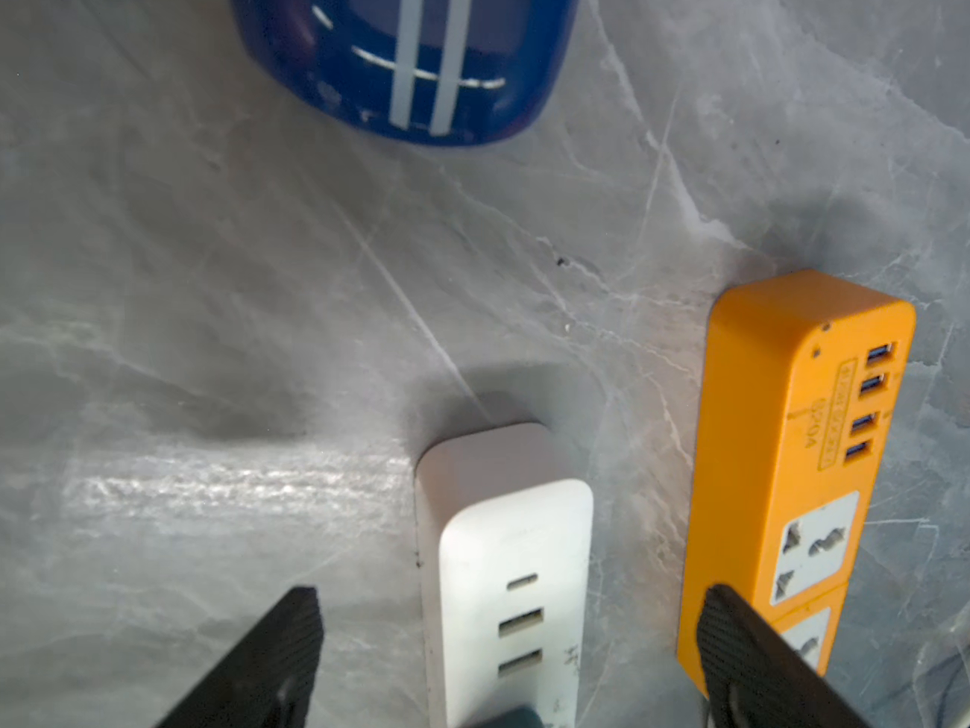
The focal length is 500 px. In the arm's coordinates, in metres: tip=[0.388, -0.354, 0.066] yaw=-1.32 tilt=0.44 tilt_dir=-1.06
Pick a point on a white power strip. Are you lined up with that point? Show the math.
White power strip: pixel (502, 506)
Spot straight below the gripper: (475, 534)
Error right in the picture ≈ 0.008 m
Error up in the picture ≈ 0.005 m
Picture right, in the arm's axes = (cos(yaw), sin(yaw)) = (cos(-1.32), sin(-1.32)) = (0.248, -0.969)
Picture up, in the arm's axes = (-sin(yaw), cos(yaw)) = (0.969, 0.248)
Move = error right × picture right + error up × picture up = 0.008 × (0.248, -0.969) + 0.005 × (0.969, 0.248) = (0.007, -0.007) m
Target = tip + move = (0.388, -0.354) + (0.007, -0.007) = (0.395, -0.361) m
Distance to move = √(0.007² + (-0.007)²) = 0.010 m
Lined up (within 0.02 m)? 0.010 < 0.02, so yes
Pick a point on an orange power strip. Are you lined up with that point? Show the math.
Orange power strip: pixel (810, 339)
Spot straight below the gripper: (475, 534)
Error right in the picture ≈ 0.091 m
Error up in the picture ≈ 0.032 m
Picture right, in the arm's axes = (cos(yaw), sin(yaw)) = (cos(-1.32), sin(-1.32)) = (0.248, -0.969)
Picture up, in the arm's axes = (-sin(yaw), cos(yaw)) = (0.969, 0.248)
Move = error right × picture right + error up × picture up = 0.091 × (0.248, -0.969) + 0.032 × (0.969, 0.248) = (0.054, -0.080) m
Target = tip + move = (0.388, -0.354) + (0.054, -0.080) = (0.442, -0.434) m
Distance to move = √(0.054² + (-0.080)²) = 0.097 m
Lined up (within 0.02 m)? 0.097 ≥ 0.02, so no
